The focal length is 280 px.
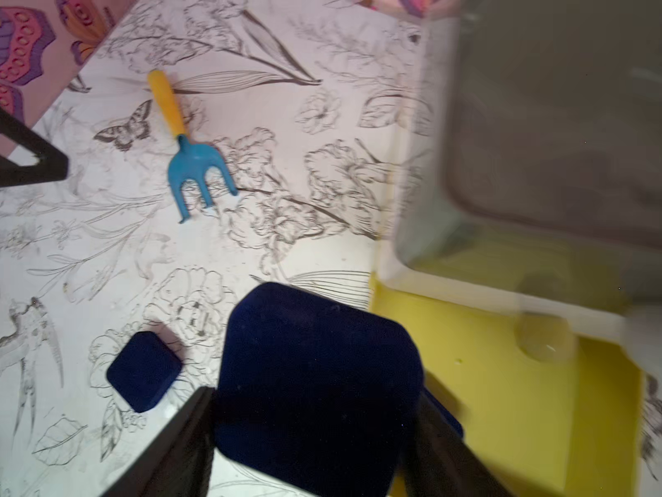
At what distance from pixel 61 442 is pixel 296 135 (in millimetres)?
401

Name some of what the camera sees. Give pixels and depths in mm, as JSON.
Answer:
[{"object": "navy blue brooch box", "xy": [317, 387], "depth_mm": 80}]

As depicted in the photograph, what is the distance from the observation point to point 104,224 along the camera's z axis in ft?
1.05

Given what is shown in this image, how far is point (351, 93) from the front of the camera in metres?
0.35

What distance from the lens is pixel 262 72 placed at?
365mm

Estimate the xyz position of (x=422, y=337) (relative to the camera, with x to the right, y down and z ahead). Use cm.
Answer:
(8.8, 8.1, 28.3)

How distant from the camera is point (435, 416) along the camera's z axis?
8.0 cm

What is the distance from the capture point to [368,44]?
370 mm

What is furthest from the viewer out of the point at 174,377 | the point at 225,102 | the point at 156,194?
the point at 225,102

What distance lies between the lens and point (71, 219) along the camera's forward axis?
0.33 metres

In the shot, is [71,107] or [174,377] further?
[71,107]

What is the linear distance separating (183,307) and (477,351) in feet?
0.99

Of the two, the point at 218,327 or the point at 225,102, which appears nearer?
the point at 218,327

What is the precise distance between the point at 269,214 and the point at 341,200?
8.5cm

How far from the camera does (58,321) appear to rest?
0.30 m

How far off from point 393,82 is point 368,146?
91 mm

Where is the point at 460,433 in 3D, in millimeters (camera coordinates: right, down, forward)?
(110, 148, 254)

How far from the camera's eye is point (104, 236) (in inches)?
12.49
